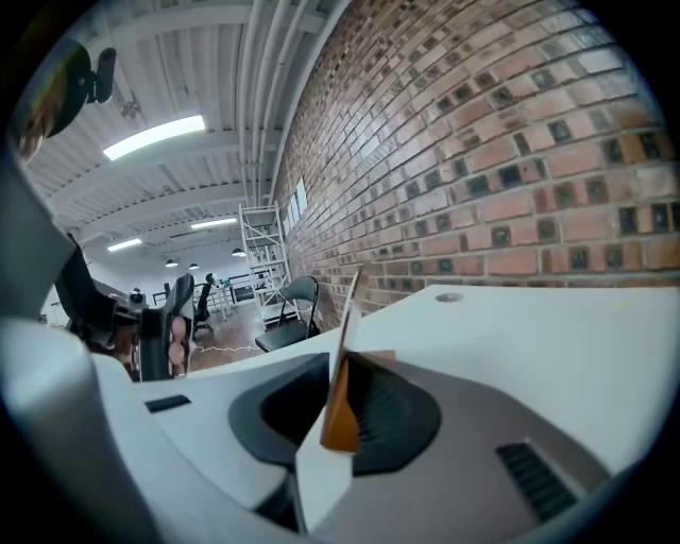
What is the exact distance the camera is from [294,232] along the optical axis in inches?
70.54

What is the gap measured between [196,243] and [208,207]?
1220 millimetres

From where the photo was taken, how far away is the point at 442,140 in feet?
1.02

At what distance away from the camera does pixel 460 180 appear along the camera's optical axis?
31.1cm

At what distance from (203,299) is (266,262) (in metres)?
1.40

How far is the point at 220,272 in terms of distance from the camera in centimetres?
416.5

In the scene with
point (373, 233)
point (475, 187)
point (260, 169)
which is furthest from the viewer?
point (260, 169)

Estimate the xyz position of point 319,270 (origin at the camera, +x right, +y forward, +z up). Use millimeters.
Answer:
(-162, 1314, -8)

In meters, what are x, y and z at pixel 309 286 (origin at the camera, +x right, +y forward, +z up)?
(-0.219, 1.186, -0.127)

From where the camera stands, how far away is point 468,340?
162 mm

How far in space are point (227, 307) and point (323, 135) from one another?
430.4 cm

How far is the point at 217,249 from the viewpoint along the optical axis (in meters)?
4.03

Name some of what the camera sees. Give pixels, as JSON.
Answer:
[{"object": "card", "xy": [346, 320]}]

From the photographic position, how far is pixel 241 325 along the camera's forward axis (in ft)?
8.98

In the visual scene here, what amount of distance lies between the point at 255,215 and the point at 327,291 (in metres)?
2.13

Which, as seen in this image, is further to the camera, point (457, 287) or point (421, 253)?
point (421, 253)

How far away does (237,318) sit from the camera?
3.18 m

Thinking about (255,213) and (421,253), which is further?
(255,213)
